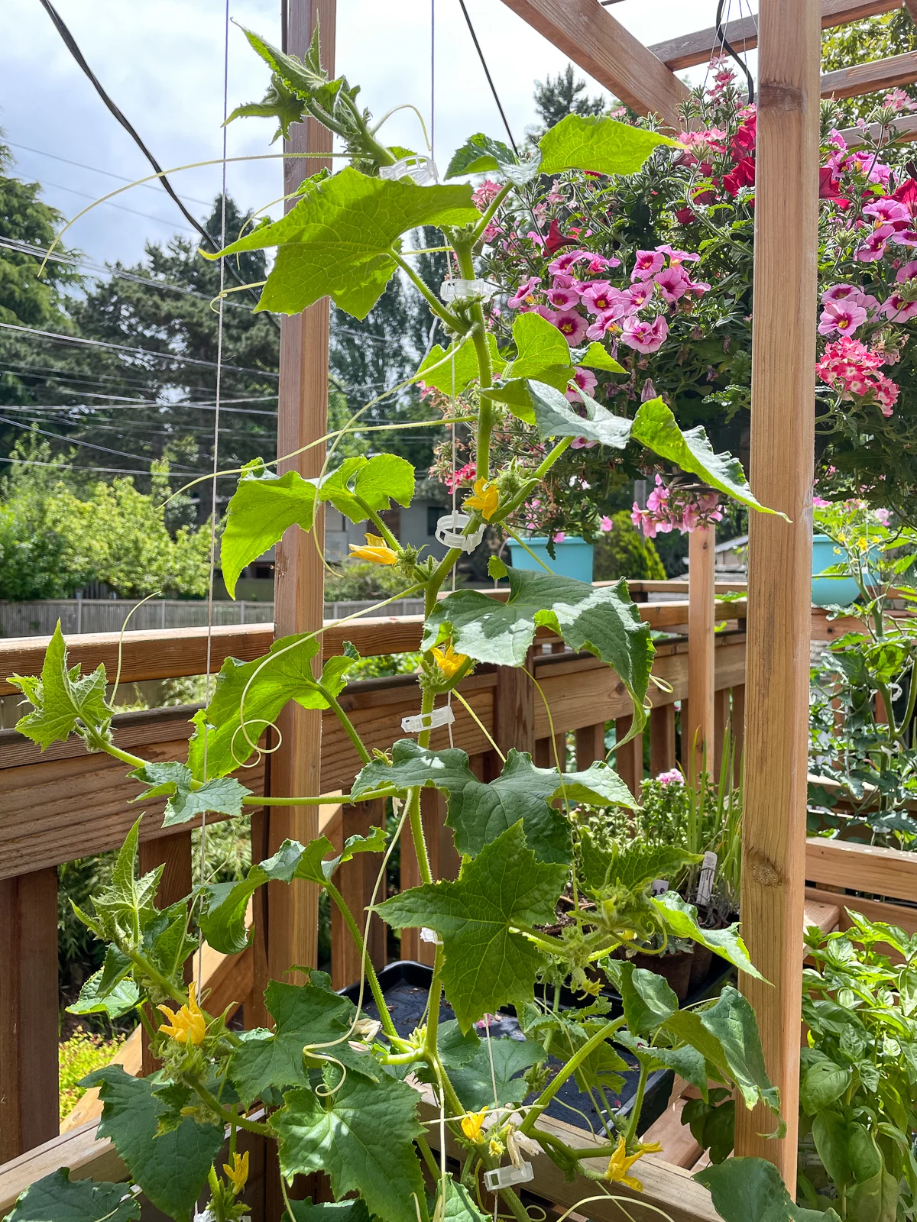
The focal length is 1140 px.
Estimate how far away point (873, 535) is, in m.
4.107
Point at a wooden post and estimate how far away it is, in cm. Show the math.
Location: (701, 649)
Edges: (696, 781), (703, 529)
Size in pixels = sqrt((703 - 696)^2 + (781 - 529)^2) = 252 px
True size ≈ 87.0 cm
Distance from the camera = focal length * true size / size in pixels = 1140 * 87.0 / 252 = 393.6 cm
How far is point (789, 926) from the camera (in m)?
1.849
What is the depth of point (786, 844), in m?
1.845
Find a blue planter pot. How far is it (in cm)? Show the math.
Location: (564, 554)
Edges: (510, 550), (591, 561)
Size in pixels = sqrt((591 - 510)^2 + (561 - 550)^2) = 82 px
True size ≈ 22.6 cm
Distance from the camera = focal length * true size / size in pixels = 1140 * 22.6 / 82 = 314.2 cm
